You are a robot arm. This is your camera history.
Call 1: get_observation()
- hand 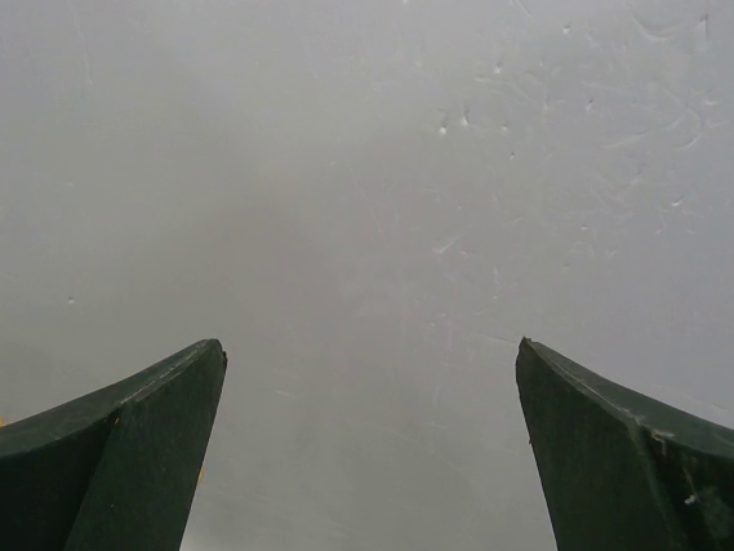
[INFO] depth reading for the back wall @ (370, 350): 39.6 cm.
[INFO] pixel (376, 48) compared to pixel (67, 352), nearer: Pixel (376, 48).
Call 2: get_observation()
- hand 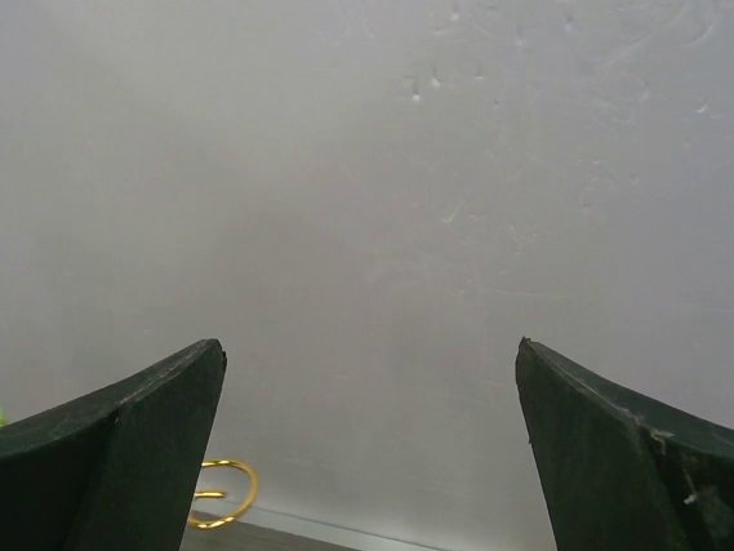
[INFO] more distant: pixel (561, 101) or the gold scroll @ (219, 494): The gold scroll @ (219, 494).
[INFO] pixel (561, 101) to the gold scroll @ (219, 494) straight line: 54.1 cm.
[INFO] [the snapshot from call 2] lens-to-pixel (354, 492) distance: 52.3 cm.
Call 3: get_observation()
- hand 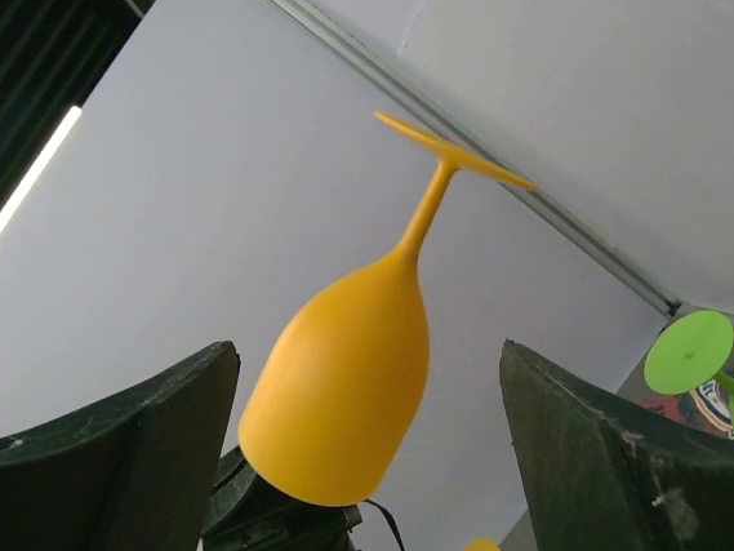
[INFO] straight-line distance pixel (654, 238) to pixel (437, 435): 45.2 cm.
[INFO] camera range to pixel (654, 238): 66.3 cm.
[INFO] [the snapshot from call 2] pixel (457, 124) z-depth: 31.2 cm.
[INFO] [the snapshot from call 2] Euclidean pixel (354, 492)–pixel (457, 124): 38.9 cm.
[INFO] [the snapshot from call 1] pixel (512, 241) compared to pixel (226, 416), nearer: Pixel (512, 241).
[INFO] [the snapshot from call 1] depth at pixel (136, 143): 37.8 cm.
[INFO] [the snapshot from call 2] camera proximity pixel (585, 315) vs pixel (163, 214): Pixel (585, 315).
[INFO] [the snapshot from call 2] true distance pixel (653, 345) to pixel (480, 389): 13.2 cm.
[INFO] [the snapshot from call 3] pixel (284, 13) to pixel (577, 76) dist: 47.5 cm.
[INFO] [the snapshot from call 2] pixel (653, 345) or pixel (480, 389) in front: Pixel (653, 345).
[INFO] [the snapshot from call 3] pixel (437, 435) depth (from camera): 84.5 cm.
